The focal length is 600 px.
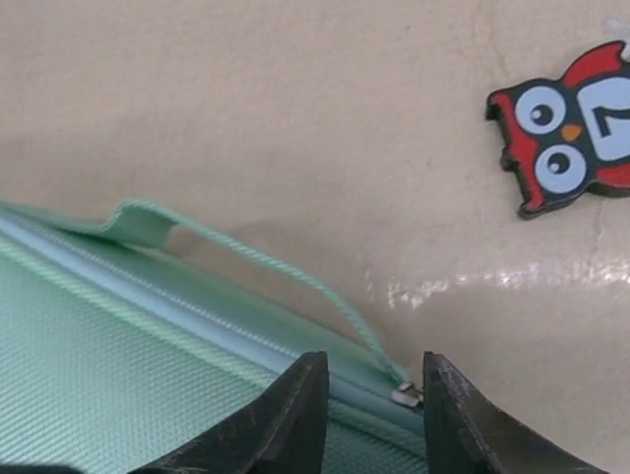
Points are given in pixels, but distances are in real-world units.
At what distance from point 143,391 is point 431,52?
6.79 inches

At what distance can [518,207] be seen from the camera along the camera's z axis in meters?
0.231

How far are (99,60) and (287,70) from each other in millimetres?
87

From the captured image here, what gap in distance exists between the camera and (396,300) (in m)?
0.238

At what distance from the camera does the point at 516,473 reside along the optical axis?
2.76 inches

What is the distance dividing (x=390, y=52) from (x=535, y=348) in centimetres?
13.3

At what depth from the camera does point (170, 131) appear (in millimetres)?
270

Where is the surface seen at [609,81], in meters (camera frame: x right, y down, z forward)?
(0.107, -0.057, 0.212)

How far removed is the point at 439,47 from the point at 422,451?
16.7 centimetres

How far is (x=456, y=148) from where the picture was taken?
9.45 inches

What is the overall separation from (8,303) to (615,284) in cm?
20.6

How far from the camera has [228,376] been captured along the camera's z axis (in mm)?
159

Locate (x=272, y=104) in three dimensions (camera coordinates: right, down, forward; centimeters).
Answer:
(-1.7, -5.5, 26.1)

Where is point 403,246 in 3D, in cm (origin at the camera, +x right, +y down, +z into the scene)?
(3.6, 0.4, 24.0)

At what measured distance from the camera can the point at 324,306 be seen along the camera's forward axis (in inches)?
9.65

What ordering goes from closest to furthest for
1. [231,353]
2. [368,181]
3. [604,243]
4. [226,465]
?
[226,465]
[231,353]
[604,243]
[368,181]

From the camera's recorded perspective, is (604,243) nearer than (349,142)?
Yes

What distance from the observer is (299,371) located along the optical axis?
0.126m

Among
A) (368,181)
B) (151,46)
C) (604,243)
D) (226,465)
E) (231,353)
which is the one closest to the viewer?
(226,465)

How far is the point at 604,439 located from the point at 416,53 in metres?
0.171

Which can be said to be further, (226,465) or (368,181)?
(368,181)

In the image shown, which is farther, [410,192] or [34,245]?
[410,192]

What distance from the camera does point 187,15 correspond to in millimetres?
275
